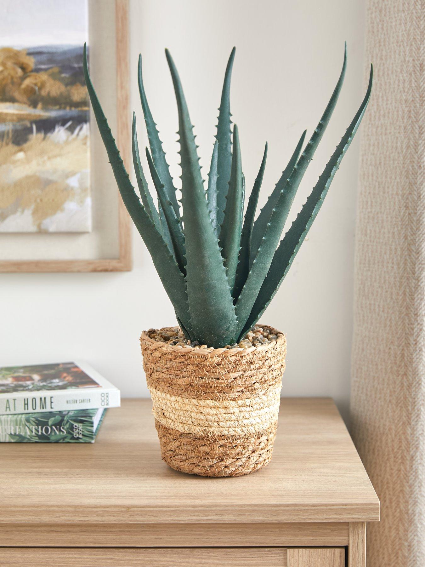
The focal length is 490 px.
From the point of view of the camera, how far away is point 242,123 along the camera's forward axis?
0.88 metres

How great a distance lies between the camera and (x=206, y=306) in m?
0.54

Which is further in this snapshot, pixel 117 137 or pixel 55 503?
pixel 117 137

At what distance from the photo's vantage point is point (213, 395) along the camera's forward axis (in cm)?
57

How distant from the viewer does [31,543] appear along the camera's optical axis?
1.87 feet

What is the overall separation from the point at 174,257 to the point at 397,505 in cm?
51

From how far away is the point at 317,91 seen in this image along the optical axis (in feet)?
2.86

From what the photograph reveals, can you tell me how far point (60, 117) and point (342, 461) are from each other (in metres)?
0.72

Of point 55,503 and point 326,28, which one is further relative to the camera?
point 326,28

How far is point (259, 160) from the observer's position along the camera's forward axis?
883 millimetres

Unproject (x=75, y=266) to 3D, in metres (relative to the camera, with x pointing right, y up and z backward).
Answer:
(-0.25, 0.03, -0.88)

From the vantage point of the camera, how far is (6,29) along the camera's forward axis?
85cm

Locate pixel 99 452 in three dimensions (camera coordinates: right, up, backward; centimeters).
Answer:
(-16, -24, -70)

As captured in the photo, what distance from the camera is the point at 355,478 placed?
0.60 m

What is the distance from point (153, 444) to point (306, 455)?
0.22 m

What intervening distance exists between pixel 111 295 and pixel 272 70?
0.50 m

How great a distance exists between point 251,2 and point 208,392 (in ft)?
2.25

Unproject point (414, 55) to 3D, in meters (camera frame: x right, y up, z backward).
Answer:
(0.28, 0.32, -0.69)

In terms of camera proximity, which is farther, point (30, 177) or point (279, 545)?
point (30, 177)

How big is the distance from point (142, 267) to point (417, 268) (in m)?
0.47

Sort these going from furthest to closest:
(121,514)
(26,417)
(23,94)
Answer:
1. (23,94)
2. (26,417)
3. (121,514)

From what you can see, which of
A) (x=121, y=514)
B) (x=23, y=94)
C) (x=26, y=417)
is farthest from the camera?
(x=23, y=94)

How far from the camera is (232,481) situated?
1.95ft
